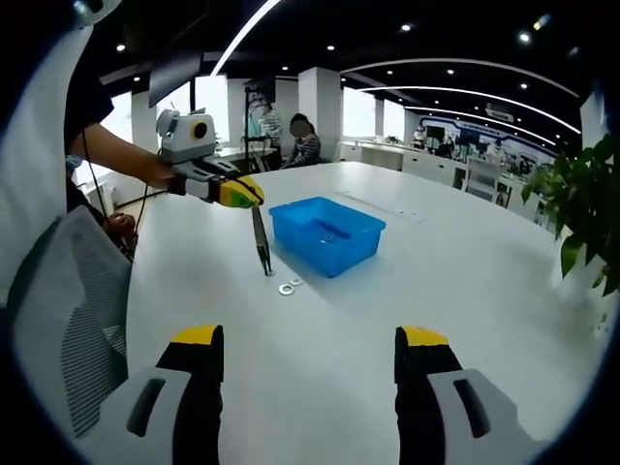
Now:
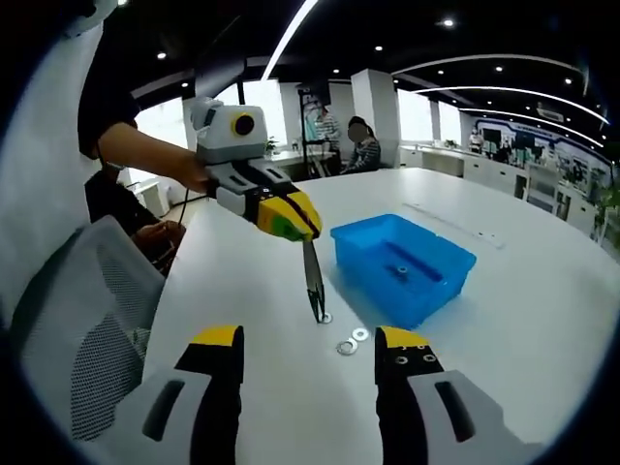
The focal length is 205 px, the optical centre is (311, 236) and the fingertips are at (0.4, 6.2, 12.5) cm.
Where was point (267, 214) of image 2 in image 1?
[227, 192]
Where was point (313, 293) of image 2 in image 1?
[261, 248]
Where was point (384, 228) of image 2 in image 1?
[313, 208]
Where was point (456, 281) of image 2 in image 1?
[369, 242]
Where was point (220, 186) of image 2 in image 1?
[188, 178]
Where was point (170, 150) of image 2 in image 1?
[137, 153]
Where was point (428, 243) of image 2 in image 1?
[347, 217]
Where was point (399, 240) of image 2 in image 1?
[326, 218]
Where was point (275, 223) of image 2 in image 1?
[233, 197]
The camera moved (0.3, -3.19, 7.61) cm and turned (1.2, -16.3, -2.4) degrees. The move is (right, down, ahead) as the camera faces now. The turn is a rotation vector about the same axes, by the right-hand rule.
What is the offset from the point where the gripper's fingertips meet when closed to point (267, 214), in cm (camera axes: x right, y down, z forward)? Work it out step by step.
Match in image 1: (227, 192)
Lens distortion: too large to triangulate
Depth: about 16.1 cm
Right of the camera = (x - centre x) * depth / focal length = (267 - 311) * 16.1 / 205 = -3.5 cm
Down from the camera = (y - centre y) * depth / focal length = (214 - 236) * 16.1 / 205 = -1.7 cm
Offset = (right, down, depth) - fingertips = (-3.5, -1.7, 16.1) - (0.4, 6.2, 12.5) = (-3.9, -7.9, 3.6) cm
If I closed now, would that point be between the fingertips? no
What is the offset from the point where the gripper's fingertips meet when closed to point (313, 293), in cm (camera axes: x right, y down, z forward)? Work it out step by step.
Match in image 1: (261, 248)
Lens distortion: small
Corrected for the turn = (261, 248) rotated by (-1.2, 16.3, 2.4) degrees = (320, 251)
Shift in y = 251 - 293 = -42 px
Pixels from centre = 251 - 236 = 15 px
Depth = (focal length * move down - pixels from centre * move ahead) / shift = (205 * (-3.19) - 15 * 7.61) / (-42) = (-653.95 - 114.15) / (-42) = -768.1 / (-42) = 18.3 cm
Right of the camera = (x - centre x) * depth / focal length = (313 - 311) * 18.3 / 205 = 0.2 cm
Down from the camera = (y - centre y) * depth / focal length = (293 - 236) * 18.3 / 205 = 5.1 cm
Offset = (right, down, depth) - fingertips = (0.2, 5.1, 18.3) - (0.4, 6.2, 12.5) = (-0.2, -1.1, 5.8) cm
If I closed now, would that point be between the fingertips? no
